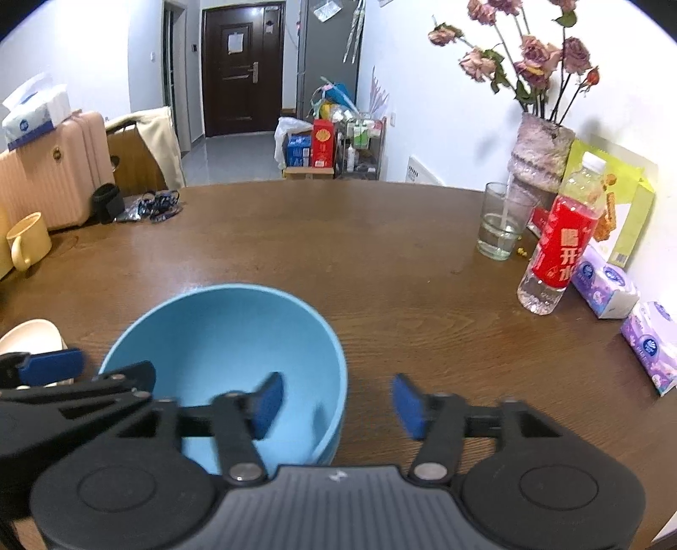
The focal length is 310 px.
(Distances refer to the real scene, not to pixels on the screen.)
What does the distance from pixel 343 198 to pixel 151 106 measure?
310.5cm

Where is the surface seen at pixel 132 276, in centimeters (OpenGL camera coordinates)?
(-30.0, 4.1, -38.2)

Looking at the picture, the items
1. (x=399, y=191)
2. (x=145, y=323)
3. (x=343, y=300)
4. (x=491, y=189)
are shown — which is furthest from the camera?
(x=399, y=191)

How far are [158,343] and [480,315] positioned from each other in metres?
0.346

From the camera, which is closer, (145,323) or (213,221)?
(145,323)

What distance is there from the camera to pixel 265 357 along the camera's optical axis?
0.196 meters

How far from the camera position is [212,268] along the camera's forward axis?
40.1cm

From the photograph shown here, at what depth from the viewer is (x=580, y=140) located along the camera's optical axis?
0.447m

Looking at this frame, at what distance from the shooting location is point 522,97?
1.495 feet

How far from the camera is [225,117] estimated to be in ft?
12.894

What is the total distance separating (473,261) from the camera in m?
0.455

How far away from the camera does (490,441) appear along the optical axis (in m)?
0.236

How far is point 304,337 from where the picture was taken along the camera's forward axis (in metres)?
0.180

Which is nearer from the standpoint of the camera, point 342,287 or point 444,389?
point 444,389

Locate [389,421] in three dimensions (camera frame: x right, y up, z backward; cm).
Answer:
(4.3, -10.1, -25.7)

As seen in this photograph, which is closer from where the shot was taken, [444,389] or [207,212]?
[444,389]

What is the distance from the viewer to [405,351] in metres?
0.317

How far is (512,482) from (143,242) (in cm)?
55.7

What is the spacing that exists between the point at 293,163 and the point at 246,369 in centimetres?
191.7

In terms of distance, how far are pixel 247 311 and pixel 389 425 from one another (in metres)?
0.154

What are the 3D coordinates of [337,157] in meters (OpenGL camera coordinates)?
(-0.018, 0.961, -1.899)

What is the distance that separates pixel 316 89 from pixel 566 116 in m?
2.458

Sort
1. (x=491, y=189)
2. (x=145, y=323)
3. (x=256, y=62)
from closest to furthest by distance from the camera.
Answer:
(x=145, y=323) < (x=491, y=189) < (x=256, y=62)
